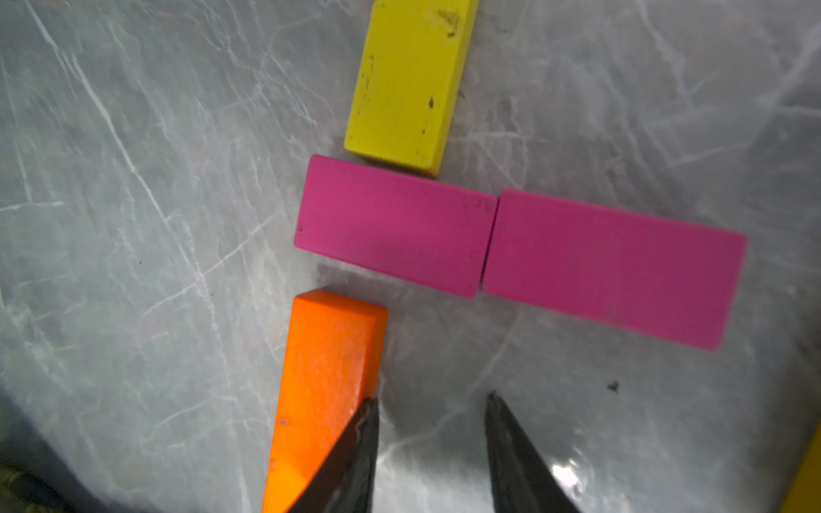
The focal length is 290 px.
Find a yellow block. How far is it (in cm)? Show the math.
Pixel: (417, 41)
Edge pixels: (360, 65), (458, 88)
Size in the image = √((458 − 360)² + (88 − 65)²) = 101 px
Real size ≈ 3.0 cm
Depth = focal length × real size / size in the image = 290 × 3.0 / 101 = 8.6 cm
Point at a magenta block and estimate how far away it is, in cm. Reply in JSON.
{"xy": [642, 273], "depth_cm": 7.3}
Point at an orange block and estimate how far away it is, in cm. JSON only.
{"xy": [338, 325], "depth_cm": 9.0}
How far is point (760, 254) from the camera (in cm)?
8.1
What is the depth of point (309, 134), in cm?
10.5
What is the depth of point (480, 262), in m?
0.081
